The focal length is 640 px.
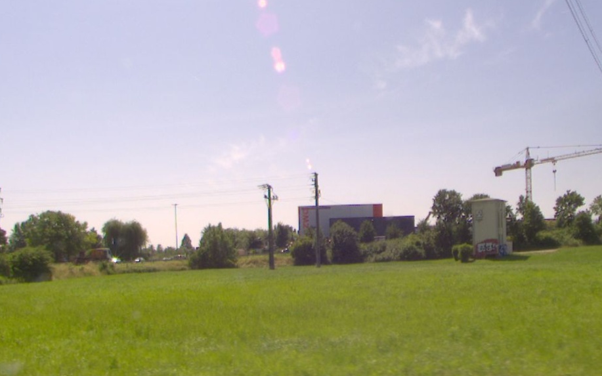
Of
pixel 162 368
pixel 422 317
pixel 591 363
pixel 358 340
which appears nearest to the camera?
pixel 591 363

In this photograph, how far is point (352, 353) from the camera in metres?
12.1

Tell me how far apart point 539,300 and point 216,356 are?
1722cm

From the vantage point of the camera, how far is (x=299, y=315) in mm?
21998

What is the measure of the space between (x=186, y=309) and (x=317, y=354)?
14.5 m

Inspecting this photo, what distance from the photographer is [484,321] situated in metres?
17.7

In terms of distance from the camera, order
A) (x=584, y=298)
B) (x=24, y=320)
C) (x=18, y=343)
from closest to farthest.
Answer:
(x=18, y=343) → (x=24, y=320) → (x=584, y=298)

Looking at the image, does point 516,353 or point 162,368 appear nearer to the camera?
point 162,368

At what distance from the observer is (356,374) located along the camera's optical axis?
1046 cm

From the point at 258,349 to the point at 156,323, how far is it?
7481 millimetres

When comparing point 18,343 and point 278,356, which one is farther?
point 18,343

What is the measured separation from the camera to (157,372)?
37.3 ft

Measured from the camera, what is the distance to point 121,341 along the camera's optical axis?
16.2m

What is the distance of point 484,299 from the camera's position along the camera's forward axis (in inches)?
1022

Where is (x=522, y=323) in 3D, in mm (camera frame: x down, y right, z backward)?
(3675, 6321, -17775)

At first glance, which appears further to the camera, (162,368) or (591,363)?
(162,368)

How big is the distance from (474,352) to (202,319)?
11.6m

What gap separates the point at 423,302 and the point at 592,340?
1230cm

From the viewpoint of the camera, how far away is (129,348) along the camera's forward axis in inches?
573

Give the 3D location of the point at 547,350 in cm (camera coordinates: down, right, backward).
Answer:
(316, 501, -1259)

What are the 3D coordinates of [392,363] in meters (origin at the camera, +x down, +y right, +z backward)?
(3.01, 1.65, -11.21)

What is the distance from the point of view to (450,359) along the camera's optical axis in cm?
1182

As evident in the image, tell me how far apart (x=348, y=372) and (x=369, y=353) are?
1.77m
